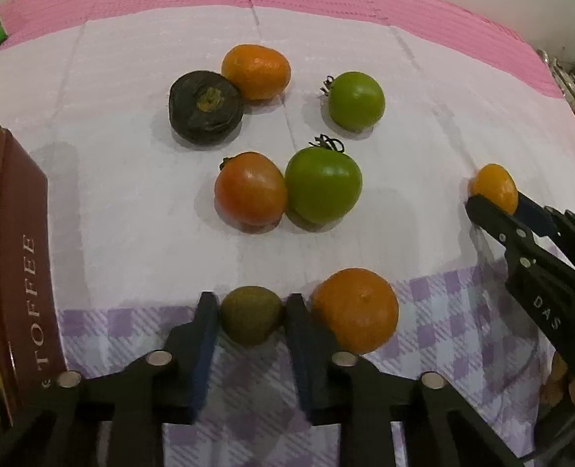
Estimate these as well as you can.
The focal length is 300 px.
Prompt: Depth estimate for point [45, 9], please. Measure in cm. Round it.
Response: 18 cm

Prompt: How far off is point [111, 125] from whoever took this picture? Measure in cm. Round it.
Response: 15 cm

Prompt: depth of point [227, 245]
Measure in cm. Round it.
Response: 14 cm

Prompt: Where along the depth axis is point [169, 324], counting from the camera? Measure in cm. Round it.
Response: 12 cm

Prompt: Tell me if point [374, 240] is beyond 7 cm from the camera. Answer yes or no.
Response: yes

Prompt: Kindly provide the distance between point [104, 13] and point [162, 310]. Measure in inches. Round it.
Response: 10 in

